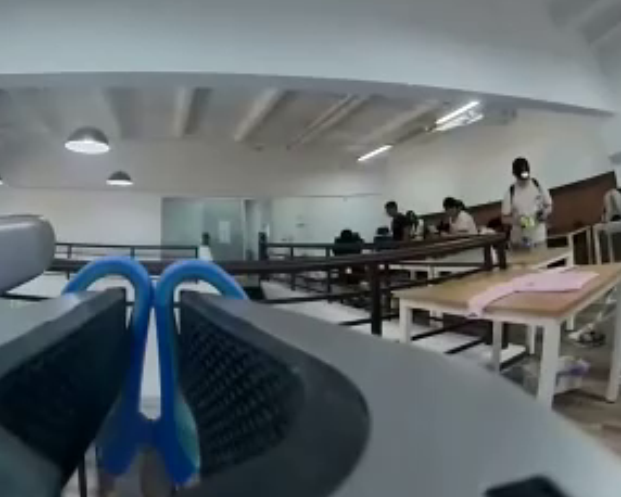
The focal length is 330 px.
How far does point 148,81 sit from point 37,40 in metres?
0.86

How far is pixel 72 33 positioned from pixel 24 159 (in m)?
5.59

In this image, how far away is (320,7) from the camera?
7.228ft

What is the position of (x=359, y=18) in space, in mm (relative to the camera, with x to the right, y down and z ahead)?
(537, -1753, 2352)

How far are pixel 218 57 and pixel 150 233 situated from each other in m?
5.25

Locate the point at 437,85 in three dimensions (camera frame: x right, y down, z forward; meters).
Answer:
(1.124, -1.222, 2.633)

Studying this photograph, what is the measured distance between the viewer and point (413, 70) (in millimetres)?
2533

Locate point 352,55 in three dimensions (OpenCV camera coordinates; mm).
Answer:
(411, -1376, 2293)

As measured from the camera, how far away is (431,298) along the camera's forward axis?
205.2cm

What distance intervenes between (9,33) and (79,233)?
17.359 feet

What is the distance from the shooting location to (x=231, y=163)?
6860 mm

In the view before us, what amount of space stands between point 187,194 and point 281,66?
5.00 m

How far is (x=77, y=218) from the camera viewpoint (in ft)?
18.23

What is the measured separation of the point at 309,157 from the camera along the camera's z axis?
7.53 meters

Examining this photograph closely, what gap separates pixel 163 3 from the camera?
1.67m

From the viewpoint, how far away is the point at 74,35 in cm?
141.5

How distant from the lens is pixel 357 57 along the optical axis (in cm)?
231.0
